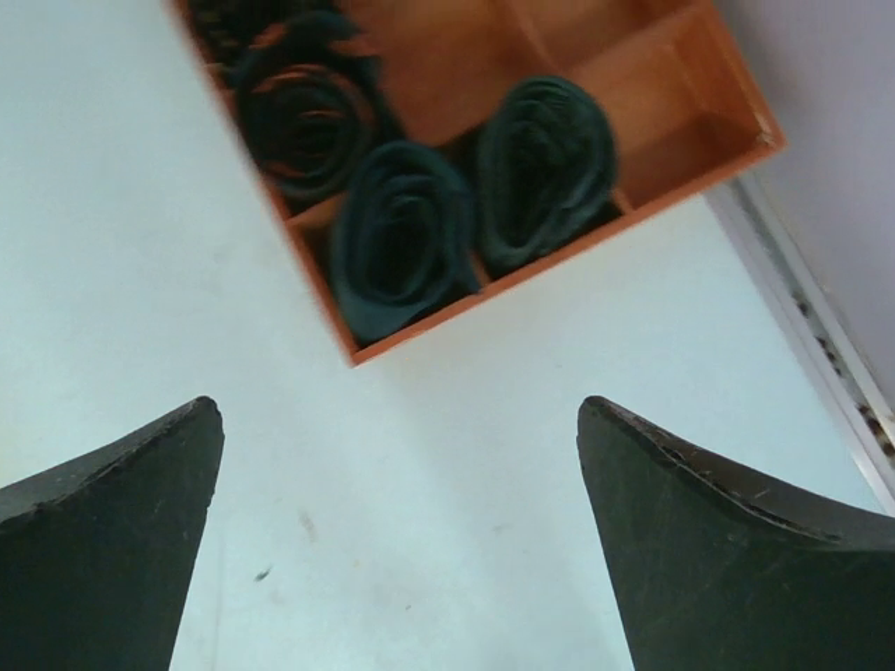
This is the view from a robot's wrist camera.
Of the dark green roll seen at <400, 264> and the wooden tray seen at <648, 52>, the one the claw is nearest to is the dark green roll.
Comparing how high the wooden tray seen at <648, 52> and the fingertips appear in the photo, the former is higher.
